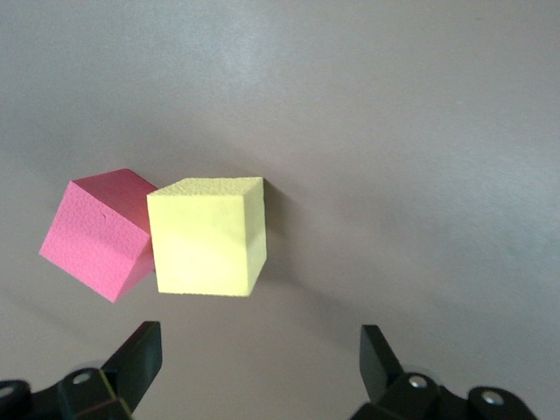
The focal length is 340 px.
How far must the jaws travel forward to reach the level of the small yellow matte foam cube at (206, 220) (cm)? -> 3.8 centimeters from the fingertips.
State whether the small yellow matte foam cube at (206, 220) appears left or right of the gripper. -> Left, judging by the image.
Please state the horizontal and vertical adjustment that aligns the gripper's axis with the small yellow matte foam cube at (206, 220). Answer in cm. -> You'd move 3.4 centimeters to the left and 5.5 centimeters up.
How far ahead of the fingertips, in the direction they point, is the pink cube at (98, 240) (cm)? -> 5.2 centimeters or so.
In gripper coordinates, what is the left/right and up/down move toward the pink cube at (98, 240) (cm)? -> The sideways and vertical offset from the gripper's axis to the pink cube at (98, 240) is 10.6 centimeters to the left and 4.1 centimeters up.
